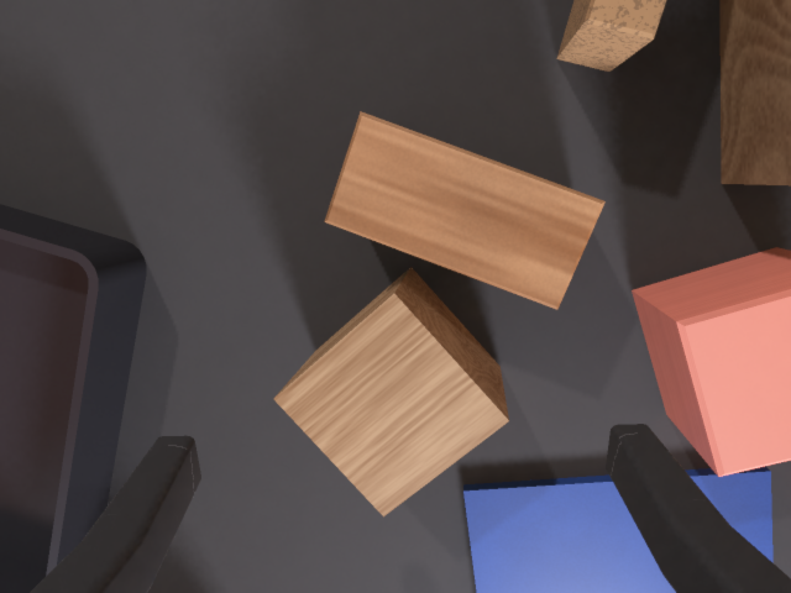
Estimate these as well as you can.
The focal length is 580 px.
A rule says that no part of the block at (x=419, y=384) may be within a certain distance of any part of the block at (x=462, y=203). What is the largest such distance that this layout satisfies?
~1.0cm
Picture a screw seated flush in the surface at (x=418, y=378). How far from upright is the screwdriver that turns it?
~0 degrees
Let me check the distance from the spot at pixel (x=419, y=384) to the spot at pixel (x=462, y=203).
~4.8cm
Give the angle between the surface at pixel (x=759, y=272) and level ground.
~90 degrees
